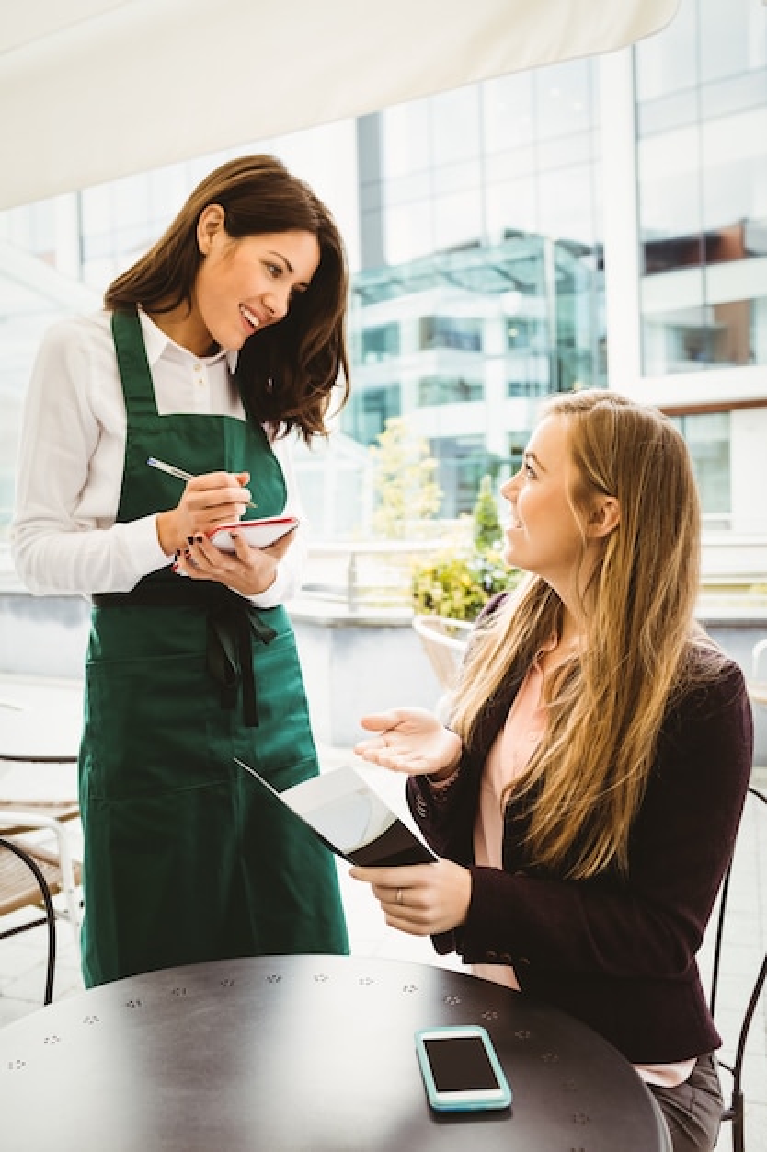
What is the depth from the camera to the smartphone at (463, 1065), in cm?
80.1
